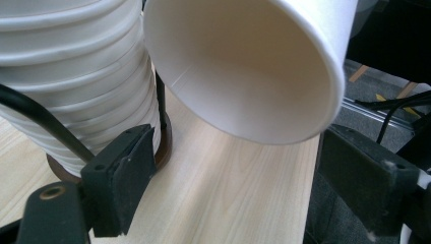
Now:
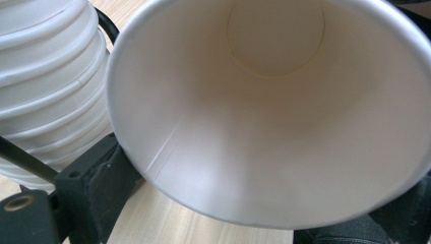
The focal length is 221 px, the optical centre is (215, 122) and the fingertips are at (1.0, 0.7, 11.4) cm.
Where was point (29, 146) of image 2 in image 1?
[67, 121]
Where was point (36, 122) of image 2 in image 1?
[76, 98]
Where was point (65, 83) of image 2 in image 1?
[107, 63]
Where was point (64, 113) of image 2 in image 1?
[102, 92]
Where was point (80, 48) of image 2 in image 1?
[125, 30]
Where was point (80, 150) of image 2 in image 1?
[110, 130]
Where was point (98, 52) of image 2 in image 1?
[138, 36]
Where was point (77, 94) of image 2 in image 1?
[116, 74]
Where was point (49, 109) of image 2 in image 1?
[90, 86]
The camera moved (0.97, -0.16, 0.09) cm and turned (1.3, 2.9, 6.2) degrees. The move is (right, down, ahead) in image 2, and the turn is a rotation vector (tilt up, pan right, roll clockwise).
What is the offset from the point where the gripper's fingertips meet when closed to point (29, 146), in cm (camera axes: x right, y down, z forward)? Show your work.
Match in image 1: (67, 121)
Lens distortion: small
Corrected for the turn = (67, 121) rotated by (-1.3, -2.9, -6.2) degrees = (51, 143)
Parallax in x = 51 − 29 = 22 px
Pixels from centre = 51 − 215 = -164 px
Depth = (focal length × move right − pixels from centre × move ahead) ÷ parallax = (221 × 0.97 − (-164) × 0.09) ÷ 22 = (214.37 − (-14.76)) ÷ 22 = 229.13 ÷ 22 = 10.4 cm
Right of the camera = (x − centre x) × depth ÷ focal length = (29 − 215) × 10.4 ÷ 221 = -8.8 cm
Down from the camera = (y − centre y) × depth ÷ focal length = (146 − 122) × 10.4 ÷ 221 = 1.1 cm
From the fingertips = (right, down, depth) − fingertips = (-8.8, 1.1, 10.4) − (1.0, 0.7, 11.4) = (-9.8, 0.4, -1.0) cm
Between the fingers? no
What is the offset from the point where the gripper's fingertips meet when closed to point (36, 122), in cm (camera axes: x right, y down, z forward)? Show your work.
Match in image 1: (76, 98)
Lens distortion: small
Corrected for the turn = (76, 98) rotated by (-1.3, -2.9, -6.2) degrees = (59, 119)
Parallax in x = 59 − 36 = 23 px
Pixels from centre = 59 − 215 = -156 px
Depth = (focal length × move right − pixels from centre × move ahead) ÷ parallax = (221 × 0.97 − (-156) × 0.09) ÷ 23 = (214.37 − (-14.04)) ÷ 23 = 228.41 ÷ 23 = 9.9 cm
Right of the camera = (x − centre x) × depth ÷ focal length = (36 − 215) × 9.9 ÷ 221 = -8.0 cm
Down from the camera = (y − centre y) × depth ÷ focal length = (122 − 122) × 9.9 ÷ 221 = 0.0 cm
From the fingertips = (right, down, depth) − fingertips = (-8.0, 0.0, 9.9) − (1.0, 0.7, 11.4) = (-9.0, -0.7, -1.5) cm
Between the fingers? no
